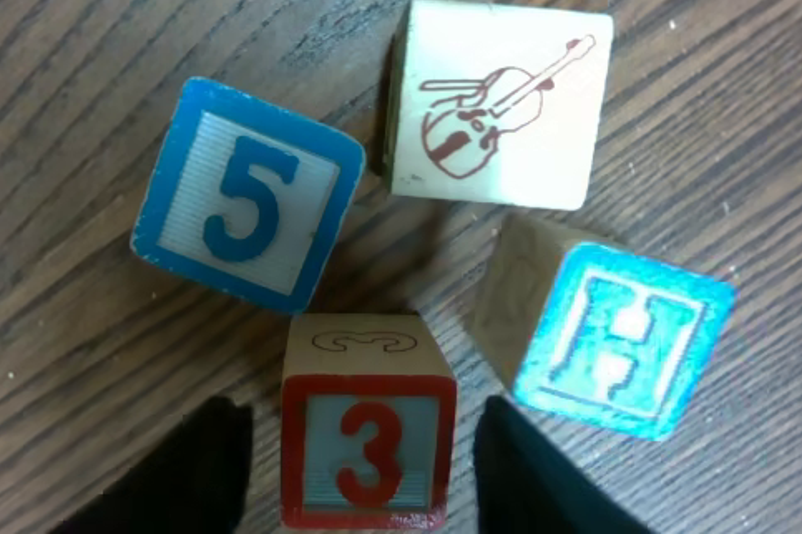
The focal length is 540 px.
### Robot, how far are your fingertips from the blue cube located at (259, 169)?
~2 inches

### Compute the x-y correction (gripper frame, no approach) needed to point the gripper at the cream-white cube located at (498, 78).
1 inch to the right and 2 inches up

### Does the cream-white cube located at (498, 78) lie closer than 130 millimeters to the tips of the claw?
Yes

